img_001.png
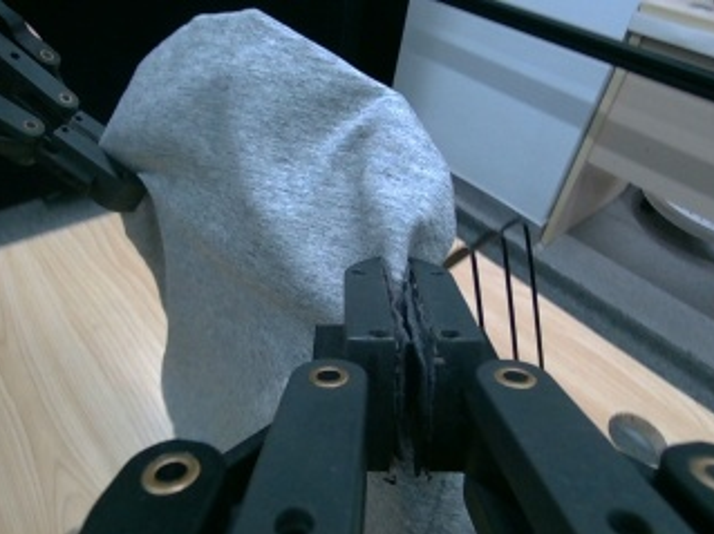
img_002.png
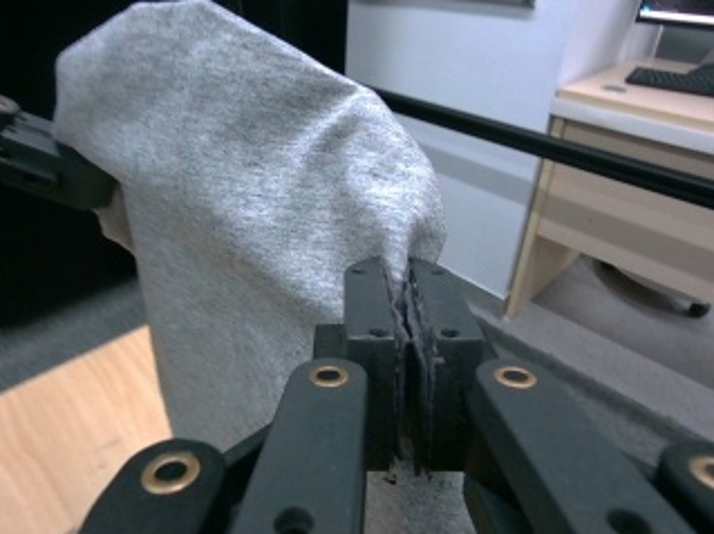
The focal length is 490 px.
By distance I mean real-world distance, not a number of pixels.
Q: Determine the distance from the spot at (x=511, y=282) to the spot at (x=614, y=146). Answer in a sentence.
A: The spot at (x=511, y=282) and the spot at (x=614, y=146) sit about 20.4 inches from each other.
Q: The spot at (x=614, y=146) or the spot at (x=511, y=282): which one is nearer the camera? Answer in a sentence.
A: The nearer to the camera, of the spot at (x=614, y=146) and the spot at (x=511, y=282), is the spot at (x=614, y=146).
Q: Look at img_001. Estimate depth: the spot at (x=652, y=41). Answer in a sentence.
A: Looking through the camera, the spot at (x=652, y=41) is about 45.1 inches away.
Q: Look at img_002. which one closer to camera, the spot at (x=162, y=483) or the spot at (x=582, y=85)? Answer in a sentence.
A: Looking at the spot at (x=162, y=483) and the spot at (x=582, y=85), what sits nearer the lens is the spot at (x=162, y=483).
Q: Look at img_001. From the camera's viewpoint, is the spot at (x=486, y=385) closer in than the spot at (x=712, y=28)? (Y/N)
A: Y.
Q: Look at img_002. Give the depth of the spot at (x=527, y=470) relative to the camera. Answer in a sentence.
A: The spot at (x=527, y=470) has a depth from the camera of 2.2 inches.
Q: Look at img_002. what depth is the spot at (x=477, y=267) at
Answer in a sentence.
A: Relative to the camera, the spot at (x=477, y=267) sits at a depth of 63.1 inches.
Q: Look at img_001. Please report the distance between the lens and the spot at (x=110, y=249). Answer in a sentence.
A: As far as I can tell, the spot at (x=110, y=249) is 20.9 inches from the camera.
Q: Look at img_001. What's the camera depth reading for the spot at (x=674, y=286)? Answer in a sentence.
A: From the lens, the spot at (x=674, y=286) is about 59.6 inches away.
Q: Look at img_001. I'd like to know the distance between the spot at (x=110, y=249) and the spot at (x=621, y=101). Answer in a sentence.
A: The segment joining the spot at (x=110, y=249) and the spot at (x=621, y=101) has a length of 51.1 inches.
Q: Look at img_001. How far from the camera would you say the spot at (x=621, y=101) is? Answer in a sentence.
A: In camera coordinates, the spot at (x=621, y=101) has a depth of 50.6 inches.
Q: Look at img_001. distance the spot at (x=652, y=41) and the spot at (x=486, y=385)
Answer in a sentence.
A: The estimated distance from the spot at (x=486, y=385) to the spot at (x=652, y=41) is 54.6 inches.
